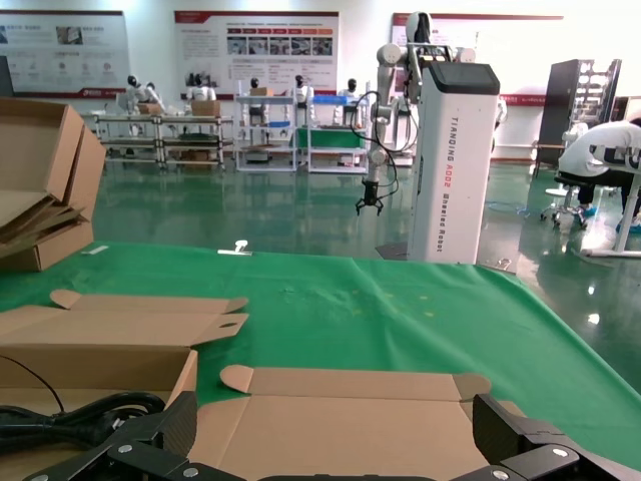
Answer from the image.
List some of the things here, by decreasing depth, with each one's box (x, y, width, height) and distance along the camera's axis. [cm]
white metal shelf: [232, 94, 66, 78], 591.7 cm
wall poster: [174, 11, 165, 87], 583.6 cm
white robot: [242, 77, 27, 68], 580.5 cm
white robot: [186, 74, 30, 28], 574.4 cm
wall poster: [0, 10, 130, 88], 566.6 cm
white robot: [126, 75, 38, 38], 562.2 cm
open brown cardboard box: [137, 103, 26, 12], 560.3 cm
white robot: [284, 75, 32, 51], 559.6 cm
open brown cardboard box: [191, 100, 29, 17], 555.5 cm
white robot: [333, 78, 28, 47], 545.7 cm
wall poster: [391, 13, 176, 93], 531.3 cm
black server rack: [537, 59, 84, 111], 463.7 cm
white robot: [356, 12, 144, 252], 138.2 cm
open brown cardboard box: [0, 98, 105, 173], 69.3 cm
open brown cardboard box: [0, 291, 247, 190], 43.1 cm
open brown cardboard box: [189, 366, 301, 115], 39.5 cm
black cable: [0, 355, 165, 99], 35.0 cm

